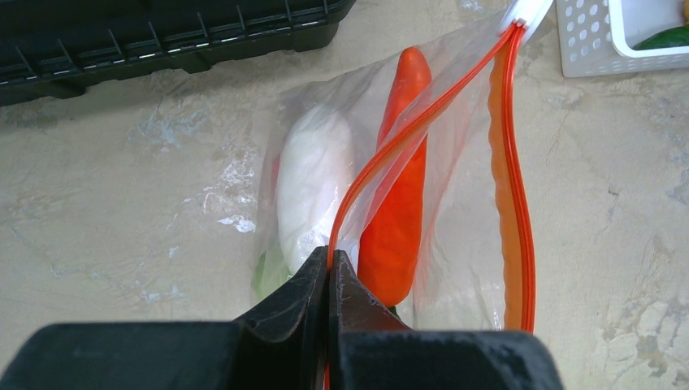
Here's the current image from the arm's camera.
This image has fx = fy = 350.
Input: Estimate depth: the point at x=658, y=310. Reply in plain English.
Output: Close to 14.8 inches.
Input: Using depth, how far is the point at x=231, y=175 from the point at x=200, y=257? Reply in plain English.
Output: It comes to 3.3 inches.
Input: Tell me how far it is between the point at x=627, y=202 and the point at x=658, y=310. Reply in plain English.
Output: About 4.8 inches, straight-line.
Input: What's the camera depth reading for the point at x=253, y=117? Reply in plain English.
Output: About 13.4 inches from the camera.
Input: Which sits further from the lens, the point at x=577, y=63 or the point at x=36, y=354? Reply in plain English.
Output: The point at x=577, y=63.
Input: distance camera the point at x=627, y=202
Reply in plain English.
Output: That's 14.5 inches.
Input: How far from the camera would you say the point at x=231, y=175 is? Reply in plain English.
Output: Looks like 13.4 inches.
